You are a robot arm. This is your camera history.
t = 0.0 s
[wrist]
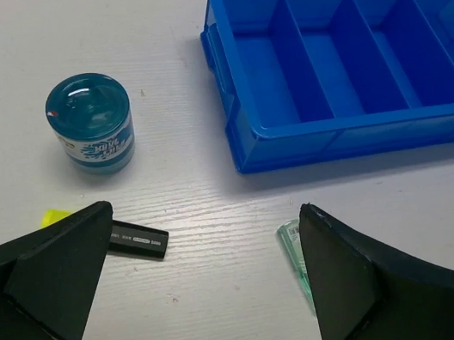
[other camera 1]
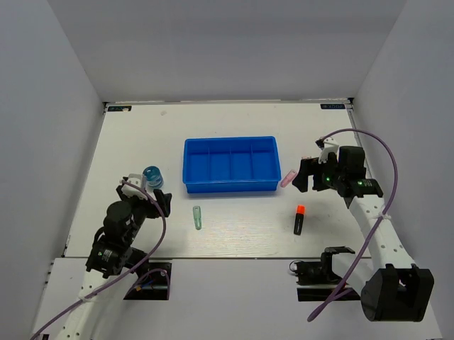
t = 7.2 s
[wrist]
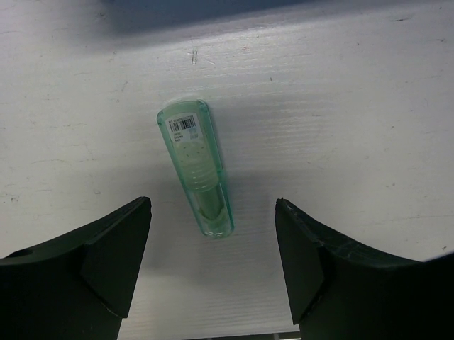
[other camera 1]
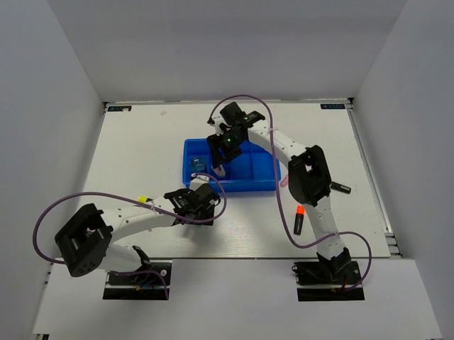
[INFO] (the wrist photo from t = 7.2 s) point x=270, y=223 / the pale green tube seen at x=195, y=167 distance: 2.5 inches
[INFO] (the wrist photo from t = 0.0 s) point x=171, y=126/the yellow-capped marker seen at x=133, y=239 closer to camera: The yellow-capped marker seen at x=133, y=239
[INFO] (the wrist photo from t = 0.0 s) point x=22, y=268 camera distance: 3.2 inches
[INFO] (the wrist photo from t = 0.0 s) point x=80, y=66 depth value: 14.0 inches
